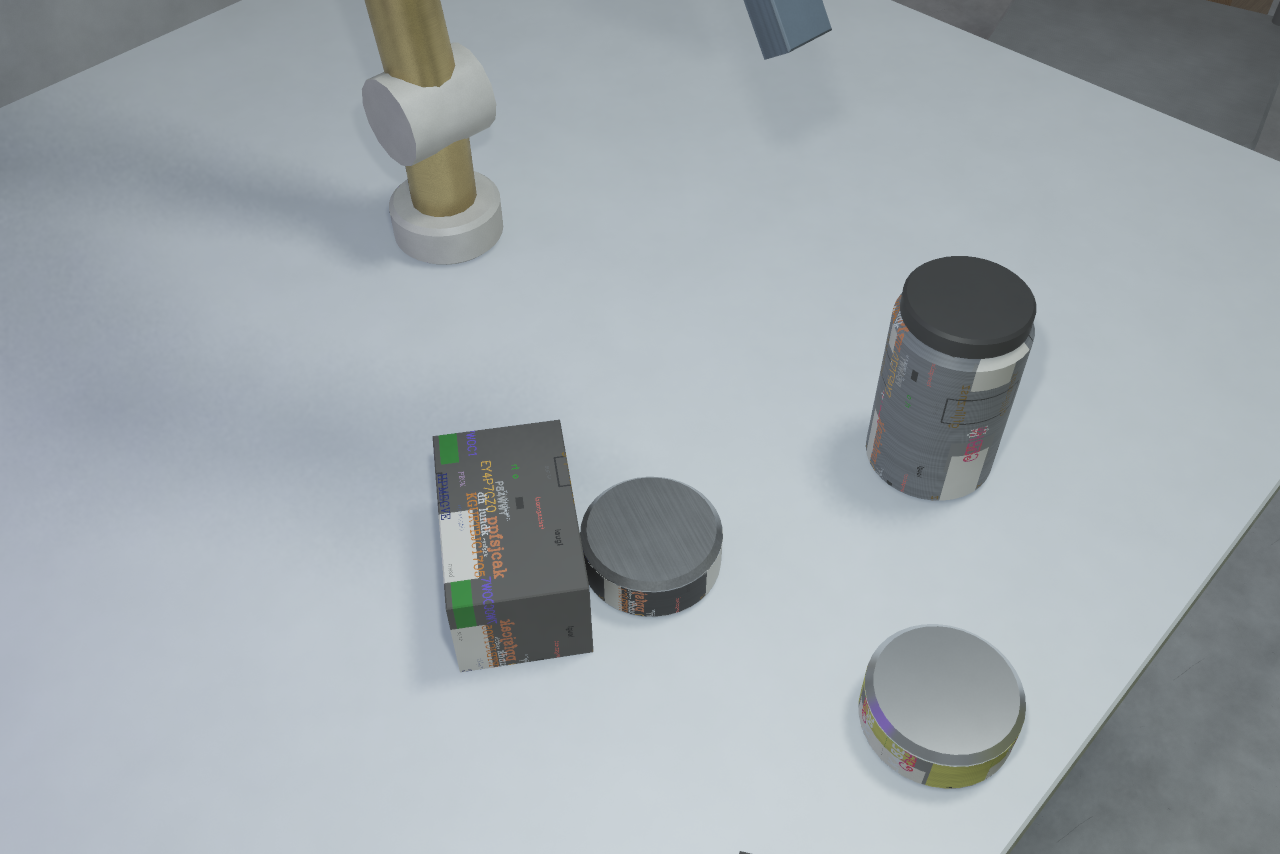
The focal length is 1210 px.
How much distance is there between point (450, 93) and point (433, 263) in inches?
5.41

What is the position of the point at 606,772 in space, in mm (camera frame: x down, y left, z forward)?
(186, 18, 648)

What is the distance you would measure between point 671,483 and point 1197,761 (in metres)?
1.20

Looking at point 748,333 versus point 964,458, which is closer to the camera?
point 964,458

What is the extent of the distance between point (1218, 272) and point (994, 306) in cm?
33.7

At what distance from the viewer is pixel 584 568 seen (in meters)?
0.66

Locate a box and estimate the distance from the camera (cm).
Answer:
(511, 546), 66.7 cm

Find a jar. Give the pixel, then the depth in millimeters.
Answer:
(949, 376), 682 millimeters

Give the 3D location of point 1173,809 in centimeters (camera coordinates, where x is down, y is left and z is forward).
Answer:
(49.5, -69.1, 156.1)

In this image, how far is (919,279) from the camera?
0.70 meters

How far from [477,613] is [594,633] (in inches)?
3.42

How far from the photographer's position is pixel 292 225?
0.96 m

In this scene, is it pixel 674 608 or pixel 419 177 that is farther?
pixel 419 177

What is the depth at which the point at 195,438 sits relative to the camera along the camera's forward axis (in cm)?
80.9

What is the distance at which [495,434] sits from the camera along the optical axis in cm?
72.2

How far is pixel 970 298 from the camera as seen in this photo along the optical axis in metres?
0.69

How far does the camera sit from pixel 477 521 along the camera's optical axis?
0.68m

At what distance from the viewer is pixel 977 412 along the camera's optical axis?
703 millimetres

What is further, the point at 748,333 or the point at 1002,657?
the point at 748,333
